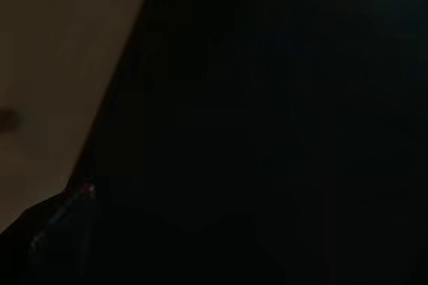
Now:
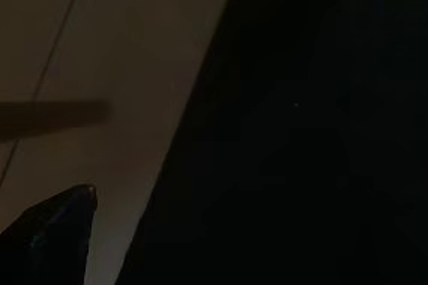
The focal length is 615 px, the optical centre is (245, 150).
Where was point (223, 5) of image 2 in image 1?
[135, 18]
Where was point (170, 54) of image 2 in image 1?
[82, 66]
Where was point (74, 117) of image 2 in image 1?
out of view
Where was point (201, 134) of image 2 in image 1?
[110, 146]
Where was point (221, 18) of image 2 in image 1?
[133, 31]
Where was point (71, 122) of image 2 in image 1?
out of view
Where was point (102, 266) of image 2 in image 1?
hidden
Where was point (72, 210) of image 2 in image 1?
on the gripper
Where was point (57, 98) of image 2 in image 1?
out of view
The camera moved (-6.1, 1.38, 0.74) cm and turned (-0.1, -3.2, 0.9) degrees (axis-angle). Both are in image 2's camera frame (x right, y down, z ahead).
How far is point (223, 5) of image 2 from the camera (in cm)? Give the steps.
Match in image 1: (135, 18)
Lens distortion: small
Without the rotation = (135, 18) rotated by (0.1, 3.2, -0.9) degrees = (168, 19)
Disparity in x = 168 − 223 = -55 px
Pixels from centre = 168 − 245 = -77 px
Depth = (focal length × move right − pixels from centre × move ahead) / disparity = (615 × (-6.1) − (-77) × 0.74) / (-55) = (-3751.5 − (-56.98)) / (-55) = -3694.52 / (-55) = 67.2 cm
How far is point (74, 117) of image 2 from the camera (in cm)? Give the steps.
Match in image 1: out of view, so can't triangulate
Depth ≈ 61.9 cm
